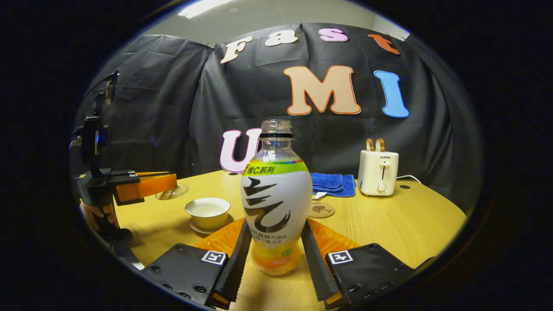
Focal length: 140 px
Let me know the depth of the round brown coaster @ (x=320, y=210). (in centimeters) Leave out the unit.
27.2
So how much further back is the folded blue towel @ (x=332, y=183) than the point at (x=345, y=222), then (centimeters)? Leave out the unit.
19.2
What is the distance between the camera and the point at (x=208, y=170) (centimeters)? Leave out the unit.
75.4
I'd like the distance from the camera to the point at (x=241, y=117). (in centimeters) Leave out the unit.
65.4
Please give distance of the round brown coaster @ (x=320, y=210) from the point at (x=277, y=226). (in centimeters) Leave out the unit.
22.7
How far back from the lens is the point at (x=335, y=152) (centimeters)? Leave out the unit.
51.9
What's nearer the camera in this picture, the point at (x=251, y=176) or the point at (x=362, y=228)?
point at (x=251, y=176)
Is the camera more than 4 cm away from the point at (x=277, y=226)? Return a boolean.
True
